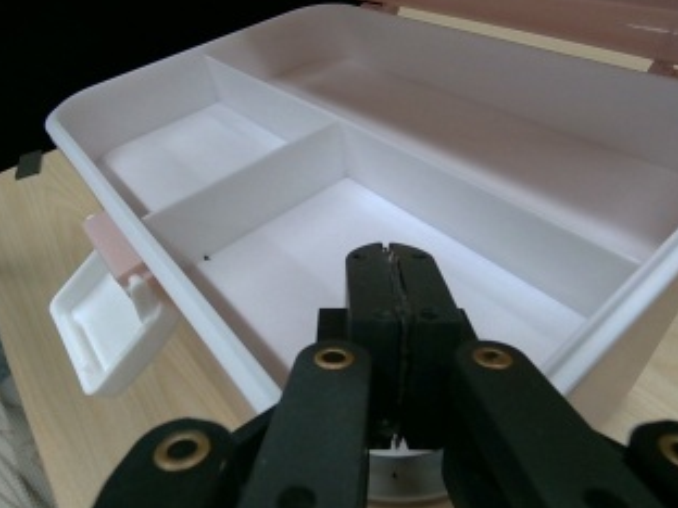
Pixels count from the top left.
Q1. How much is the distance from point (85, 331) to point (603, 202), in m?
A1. About 0.170 m, straight-line.

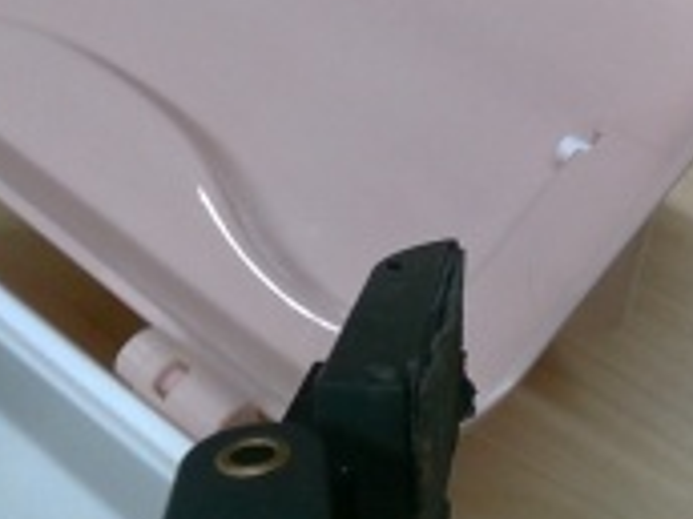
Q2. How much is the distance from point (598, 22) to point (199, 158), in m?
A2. About 0.091 m, straight-line.

